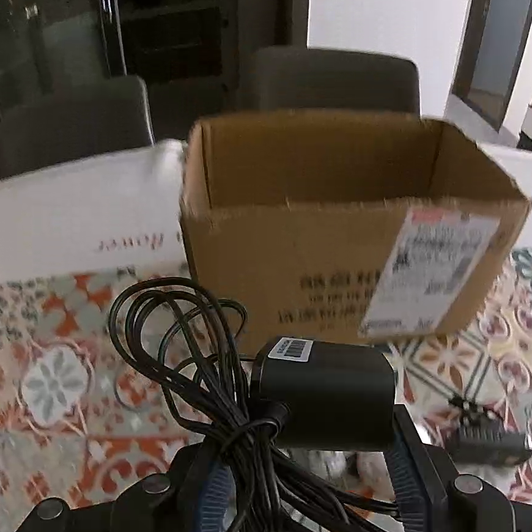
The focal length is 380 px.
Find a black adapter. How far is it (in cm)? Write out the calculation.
Location: (337, 390)
Edges: (250, 390), (394, 398)
Size in the image = sqrt((394 - 250)**2 + (398 - 390)**2) = 144 px
Actual size ~ 4.1 cm
Distance = focal length * actual size / size in the image = 380 * 4.1 / 144 = 10.8 cm
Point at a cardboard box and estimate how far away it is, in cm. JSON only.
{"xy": [347, 227], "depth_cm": 21.7}
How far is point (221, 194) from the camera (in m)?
0.343
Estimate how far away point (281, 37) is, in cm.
116.6
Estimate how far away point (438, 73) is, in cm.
123.5
